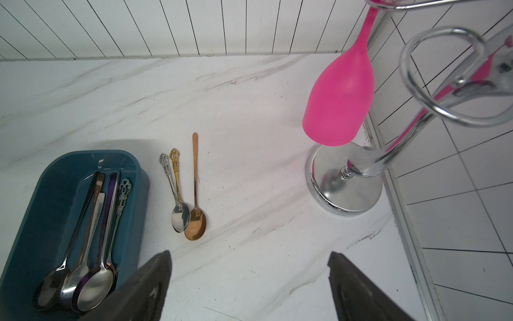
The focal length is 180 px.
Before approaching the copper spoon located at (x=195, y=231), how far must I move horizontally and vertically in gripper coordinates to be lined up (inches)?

To line the gripper up with the copper spoon located at (x=195, y=231) in its own frame, it should move 3.8 inches to the left and 6.0 inches down.

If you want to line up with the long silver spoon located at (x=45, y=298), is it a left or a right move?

The long silver spoon located at (x=45, y=298)? left.

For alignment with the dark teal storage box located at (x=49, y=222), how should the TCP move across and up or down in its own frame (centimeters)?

Move 34.0 centimeters to the left and 13.4 centimeters down.

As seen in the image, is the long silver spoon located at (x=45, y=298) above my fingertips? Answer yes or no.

No.

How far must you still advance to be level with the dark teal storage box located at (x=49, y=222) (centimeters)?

It's 16.1 centimeters.

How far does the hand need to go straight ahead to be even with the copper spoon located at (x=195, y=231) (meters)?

Around 0.163 meters to go.

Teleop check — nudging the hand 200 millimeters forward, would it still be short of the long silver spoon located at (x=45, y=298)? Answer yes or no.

no

